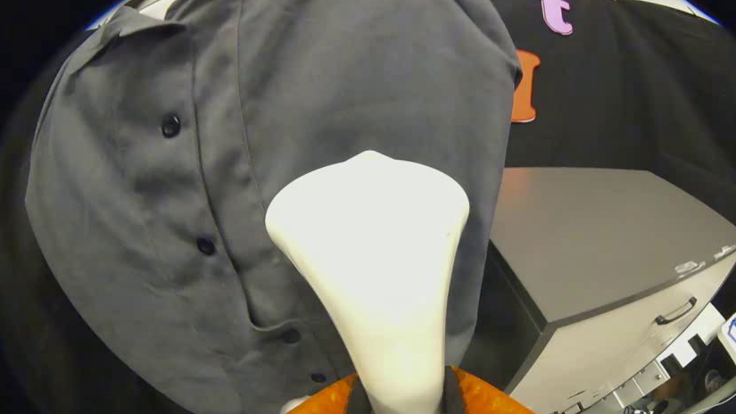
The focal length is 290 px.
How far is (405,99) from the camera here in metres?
0.182

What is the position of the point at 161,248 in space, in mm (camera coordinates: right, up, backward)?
(-150, -25, -172)

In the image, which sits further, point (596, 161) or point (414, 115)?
point (596, 161)

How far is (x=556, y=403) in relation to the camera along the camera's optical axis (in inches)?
13.19

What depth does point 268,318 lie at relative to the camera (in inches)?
8.34

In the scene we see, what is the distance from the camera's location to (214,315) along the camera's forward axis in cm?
20.3

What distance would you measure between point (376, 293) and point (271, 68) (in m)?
0.166

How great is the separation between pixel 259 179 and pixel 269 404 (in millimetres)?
288

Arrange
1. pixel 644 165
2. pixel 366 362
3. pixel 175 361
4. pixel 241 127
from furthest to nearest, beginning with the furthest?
pixel 644 165, pixel 175 361, pixel 241 127, pixel 366 362

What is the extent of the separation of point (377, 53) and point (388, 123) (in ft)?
0.190

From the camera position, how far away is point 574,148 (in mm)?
956

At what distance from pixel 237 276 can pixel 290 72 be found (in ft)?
0.546

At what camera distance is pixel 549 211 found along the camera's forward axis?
0.294 m

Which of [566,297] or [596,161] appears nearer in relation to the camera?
[566,297]

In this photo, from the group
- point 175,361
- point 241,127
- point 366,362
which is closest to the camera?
point 366,362

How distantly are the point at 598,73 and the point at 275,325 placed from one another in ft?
4.541

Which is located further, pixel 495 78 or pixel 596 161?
pixel 596 161

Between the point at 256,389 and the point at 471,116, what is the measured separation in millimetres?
354

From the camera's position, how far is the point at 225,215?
0.605 feet

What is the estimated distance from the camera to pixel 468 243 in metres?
0.219

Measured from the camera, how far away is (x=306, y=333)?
220 mm

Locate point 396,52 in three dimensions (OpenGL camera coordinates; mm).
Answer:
(14, 120, -169)

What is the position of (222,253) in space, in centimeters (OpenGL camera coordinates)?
(-10.6, -3.4, -19.1)
